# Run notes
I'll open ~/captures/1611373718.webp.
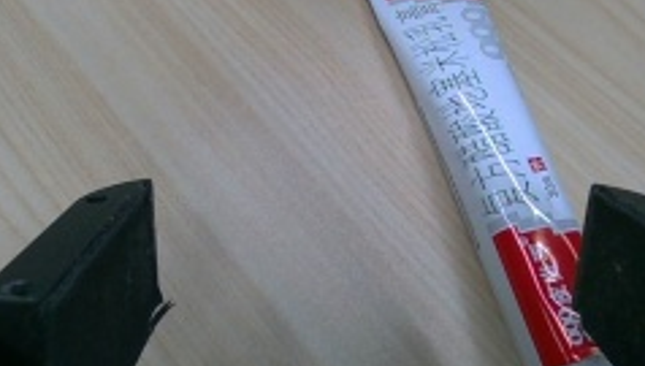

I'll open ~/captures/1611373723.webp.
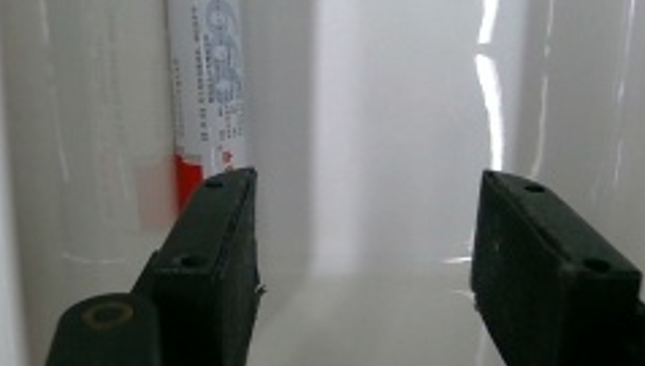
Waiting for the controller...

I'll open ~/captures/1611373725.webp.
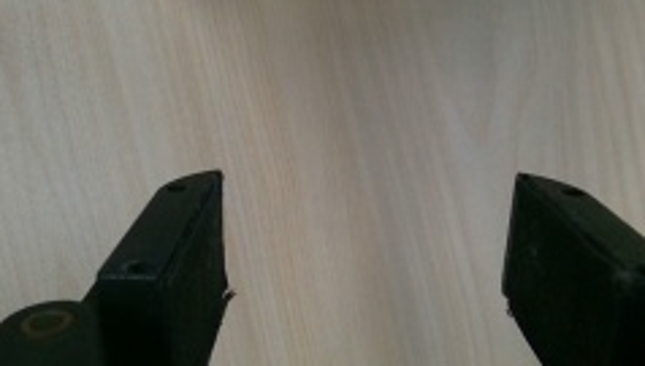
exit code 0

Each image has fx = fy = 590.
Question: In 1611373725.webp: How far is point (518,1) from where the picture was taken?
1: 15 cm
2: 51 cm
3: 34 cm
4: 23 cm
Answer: 4

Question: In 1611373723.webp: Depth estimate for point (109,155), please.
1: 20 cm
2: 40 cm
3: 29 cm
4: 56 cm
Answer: 1

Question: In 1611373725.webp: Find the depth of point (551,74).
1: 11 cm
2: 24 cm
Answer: 2

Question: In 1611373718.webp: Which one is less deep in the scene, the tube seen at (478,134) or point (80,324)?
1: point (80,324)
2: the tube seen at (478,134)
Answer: 1

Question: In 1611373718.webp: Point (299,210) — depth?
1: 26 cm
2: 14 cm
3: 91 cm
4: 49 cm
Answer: 2

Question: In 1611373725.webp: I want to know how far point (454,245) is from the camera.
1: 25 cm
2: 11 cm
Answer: 1

